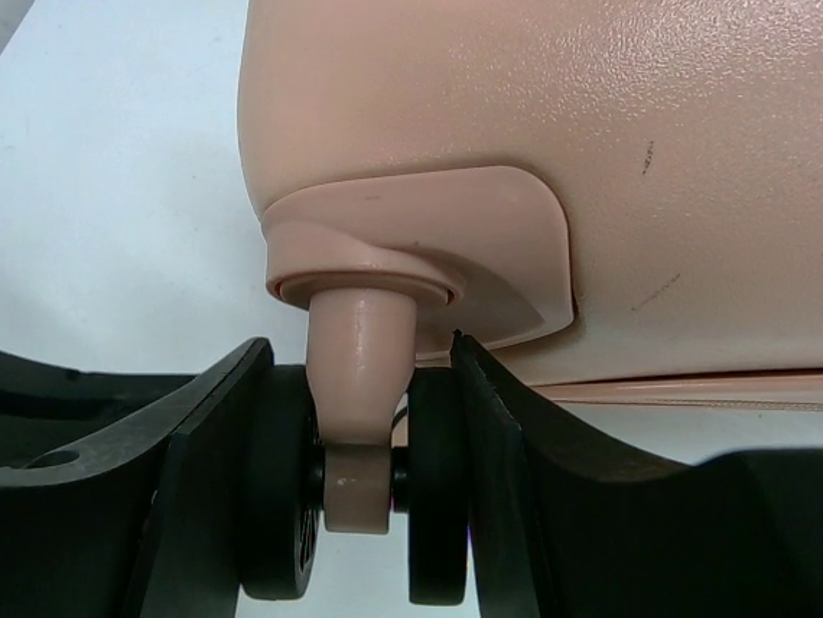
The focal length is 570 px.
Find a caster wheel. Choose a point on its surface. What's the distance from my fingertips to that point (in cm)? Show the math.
Where the fingertips would meet: pixel (362, 349), depth ≈ 14.9 cm
Caster wheel: pixel (275, 516), depth ≈ 10.7 cm
Forward = object depth - fingertip depth = 10.7 - 14.9 = -4.2 cm
Right of the fingertips ≈ -1.5 cm
Down from the fingertips ≈ 2.6 cm
Straight-line distance = √(forward² + right² + down²) = √((-4.2)² + (-1.5)² + 2.6²) = 5.2 cm
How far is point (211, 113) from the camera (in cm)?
42.8
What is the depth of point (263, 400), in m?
0.120
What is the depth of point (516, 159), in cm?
10.4
